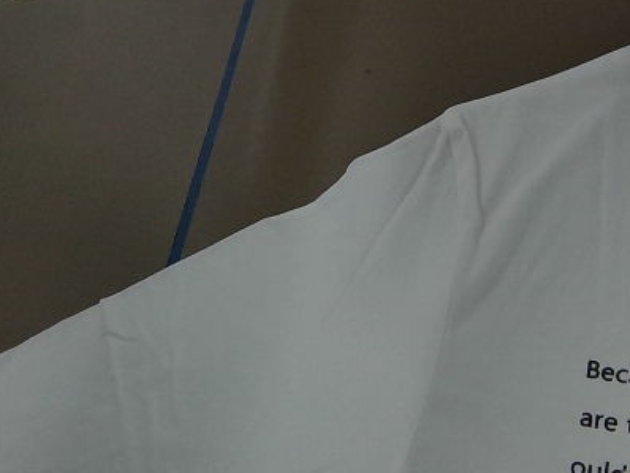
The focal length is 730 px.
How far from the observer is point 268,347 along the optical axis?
44.7cm

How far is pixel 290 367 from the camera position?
0.434 metres

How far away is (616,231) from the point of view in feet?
1.186

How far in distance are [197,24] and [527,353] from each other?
1.252 feet

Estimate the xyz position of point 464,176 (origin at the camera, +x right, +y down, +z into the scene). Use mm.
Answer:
(86, -35, 416)

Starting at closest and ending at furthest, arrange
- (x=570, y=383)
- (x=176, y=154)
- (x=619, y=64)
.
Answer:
(x=570, y=383), (x=619, y=64), (x=176, y=154)

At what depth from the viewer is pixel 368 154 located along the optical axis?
1.495 ft

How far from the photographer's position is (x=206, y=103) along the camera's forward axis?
0.553m

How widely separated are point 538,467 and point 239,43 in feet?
1.223

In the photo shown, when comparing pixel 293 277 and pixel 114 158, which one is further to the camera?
pixel 114 158

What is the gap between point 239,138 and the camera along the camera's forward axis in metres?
0.523

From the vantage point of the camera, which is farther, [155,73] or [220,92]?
[155,73]

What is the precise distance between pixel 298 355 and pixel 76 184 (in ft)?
0.866

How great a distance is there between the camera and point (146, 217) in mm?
542

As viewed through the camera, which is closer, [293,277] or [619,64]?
[619,64]

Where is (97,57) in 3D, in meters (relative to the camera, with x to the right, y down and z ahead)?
(-0.186, -0.154, 0.644)

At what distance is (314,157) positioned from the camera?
0.483m

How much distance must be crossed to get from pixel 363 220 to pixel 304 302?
6.1cm

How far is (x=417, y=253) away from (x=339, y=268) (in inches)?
2.00

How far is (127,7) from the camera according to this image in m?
0.649

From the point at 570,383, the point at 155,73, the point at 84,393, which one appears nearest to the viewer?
the point at 570,383

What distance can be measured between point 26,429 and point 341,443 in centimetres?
24.7

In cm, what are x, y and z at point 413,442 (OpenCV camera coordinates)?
(5.1, 10.6, 37.8)
